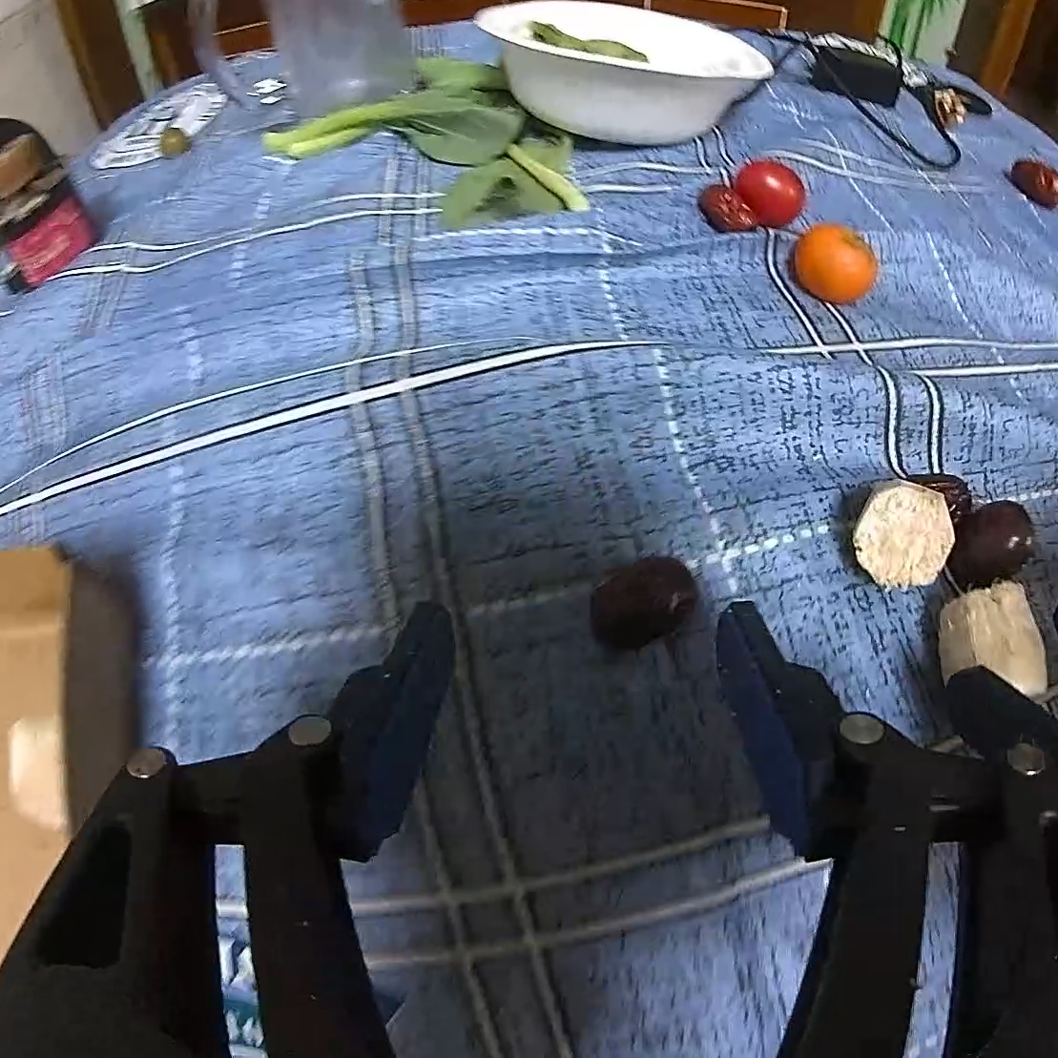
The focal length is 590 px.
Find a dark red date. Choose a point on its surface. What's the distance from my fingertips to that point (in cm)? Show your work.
Where the fingertips would meet: pixel (584, 613), depth ≈ 13.1 cm
Dark red date: pixel (643, 601), depth ≈ 12.8 cm
Forward = object depth - fingertip depth = 12.8 - 13.1 = -0.3 cm
Right of the fingertips ≈ 1.3 cm
Down from the fingertips ≈ -0.3 cm
Total distance = √(forward² + right² + down²) = √((-0.3)² + 1.3² + (-0.3)²) = 1.4 cm
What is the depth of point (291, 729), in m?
0.072
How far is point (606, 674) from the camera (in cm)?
13.2
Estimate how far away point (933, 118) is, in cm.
33.8
